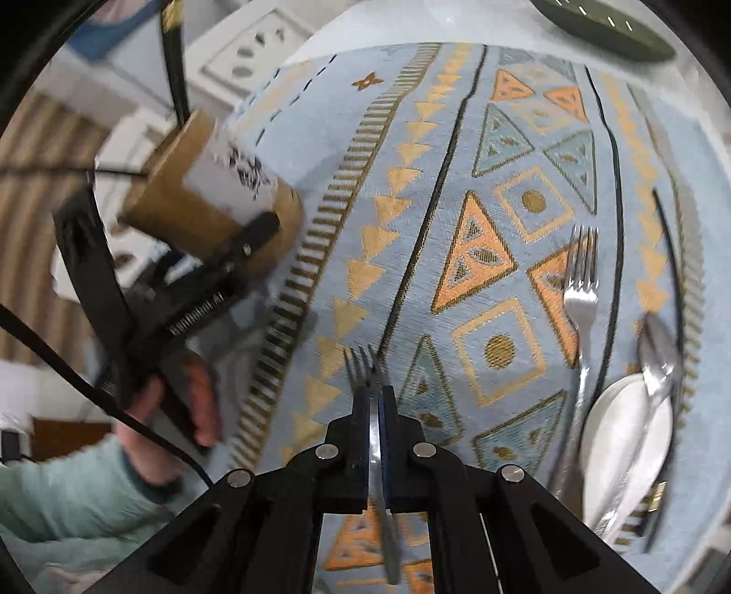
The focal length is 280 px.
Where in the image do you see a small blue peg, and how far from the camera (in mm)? Not in view.
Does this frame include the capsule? No.
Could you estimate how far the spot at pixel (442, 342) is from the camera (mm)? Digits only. 150
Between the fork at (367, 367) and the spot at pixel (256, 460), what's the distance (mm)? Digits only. 110
